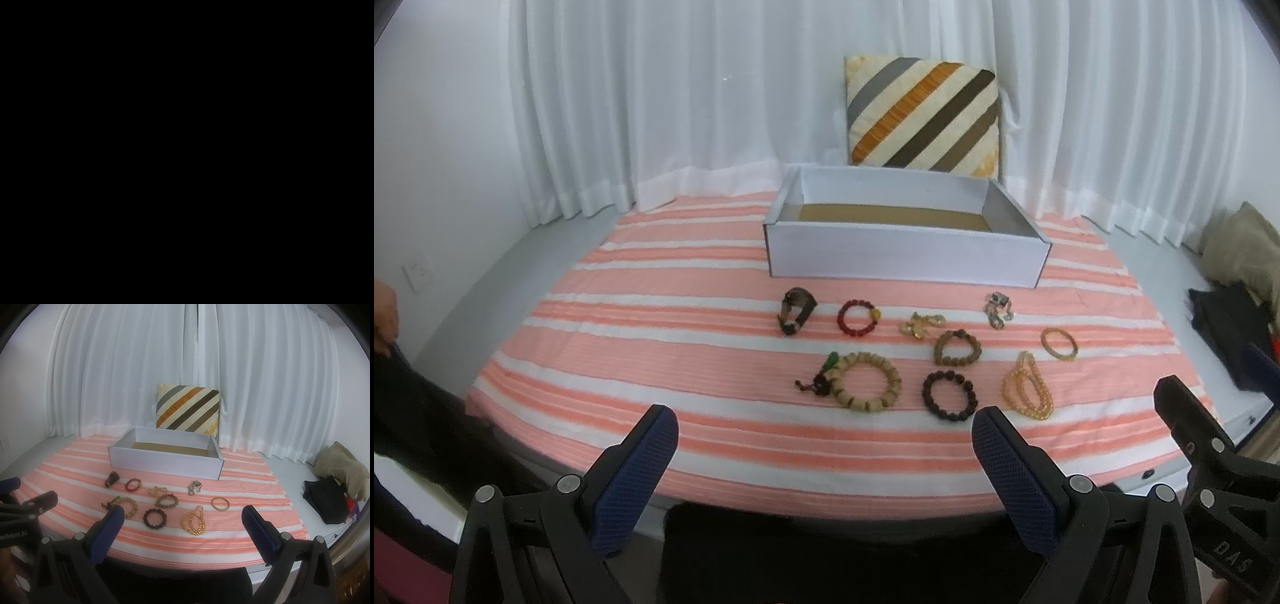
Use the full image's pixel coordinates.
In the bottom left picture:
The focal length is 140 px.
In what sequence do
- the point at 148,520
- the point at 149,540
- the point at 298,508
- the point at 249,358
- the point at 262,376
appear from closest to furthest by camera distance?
the point at 149,540, the point at 148,520, the point at 298,508, the point at 249,358, the point at 262,376

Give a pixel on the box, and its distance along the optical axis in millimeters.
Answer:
(165, 461), 562 millimeters

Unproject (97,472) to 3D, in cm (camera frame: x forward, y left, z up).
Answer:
(54.4, 37.3, -3.8)

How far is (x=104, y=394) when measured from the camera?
0.757m

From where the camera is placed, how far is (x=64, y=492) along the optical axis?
398mm

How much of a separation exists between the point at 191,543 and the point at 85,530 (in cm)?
29.7

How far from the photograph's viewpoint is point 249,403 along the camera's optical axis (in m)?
0.760

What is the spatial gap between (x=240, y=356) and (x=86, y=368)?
0.972 meters

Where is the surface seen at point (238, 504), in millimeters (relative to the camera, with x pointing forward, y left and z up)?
(475, -203, -149)

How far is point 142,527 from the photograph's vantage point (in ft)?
1.163

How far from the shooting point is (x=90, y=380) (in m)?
0.669

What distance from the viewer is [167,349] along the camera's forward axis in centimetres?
65.0

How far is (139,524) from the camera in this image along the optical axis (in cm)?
36.3

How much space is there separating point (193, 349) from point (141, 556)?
101.2 cm

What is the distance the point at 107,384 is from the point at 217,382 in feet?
2.291

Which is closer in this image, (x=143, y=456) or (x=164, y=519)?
(x=164, y=519)

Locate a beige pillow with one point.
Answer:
(340,465)

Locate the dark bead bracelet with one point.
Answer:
(155, 518)

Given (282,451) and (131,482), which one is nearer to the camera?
(131,482)

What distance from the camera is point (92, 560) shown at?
0.172 ft
